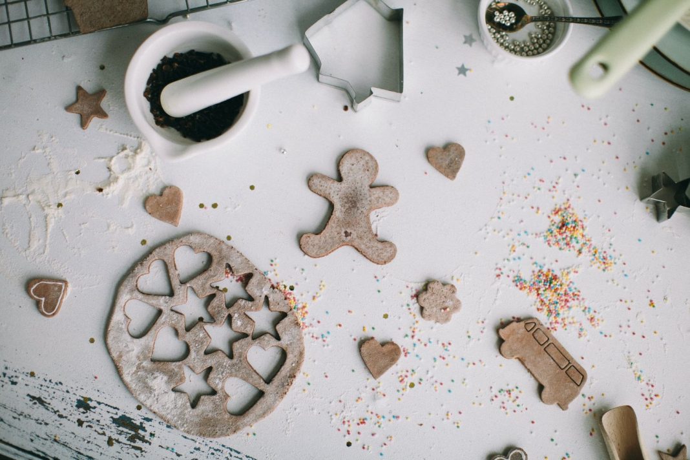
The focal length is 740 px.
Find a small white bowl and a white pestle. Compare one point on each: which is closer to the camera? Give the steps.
Small white bowl: pixel (168, 48), depth ≈ 57.6 cm
White pestle: pixel (231, 81), depth ≈ 51.7 cm
Comparison: 51.7 < 57.6
Answer: white pestle
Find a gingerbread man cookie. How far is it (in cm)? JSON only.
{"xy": [352, 209], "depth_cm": 61.5}
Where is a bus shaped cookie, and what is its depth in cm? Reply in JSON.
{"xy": [544, 360], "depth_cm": 62.6}
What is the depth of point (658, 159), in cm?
64.0
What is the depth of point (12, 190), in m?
0.614
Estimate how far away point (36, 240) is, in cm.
61.5
